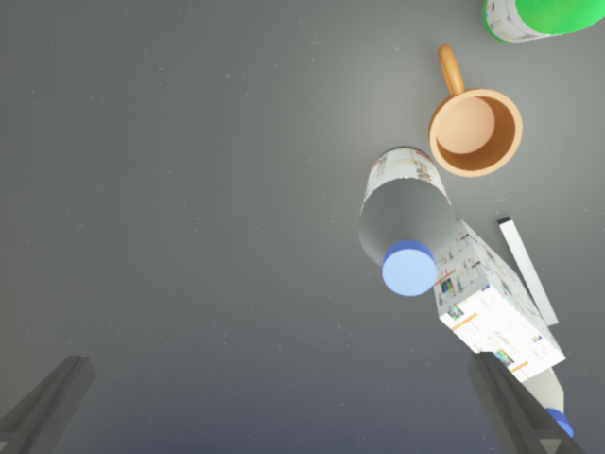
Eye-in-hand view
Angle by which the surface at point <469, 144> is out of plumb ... 90°
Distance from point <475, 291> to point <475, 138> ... 16.2 centimeters
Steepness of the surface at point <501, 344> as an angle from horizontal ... 0°
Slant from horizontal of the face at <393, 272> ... 0°
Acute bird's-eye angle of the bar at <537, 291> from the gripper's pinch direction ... 61°
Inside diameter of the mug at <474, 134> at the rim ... 6.2 centimeters
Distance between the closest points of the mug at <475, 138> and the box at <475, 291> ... 6.2 centimeters
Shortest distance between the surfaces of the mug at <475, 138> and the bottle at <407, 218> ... 0.7 centimeters
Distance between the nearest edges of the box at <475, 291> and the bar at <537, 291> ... 0.5 centimeters
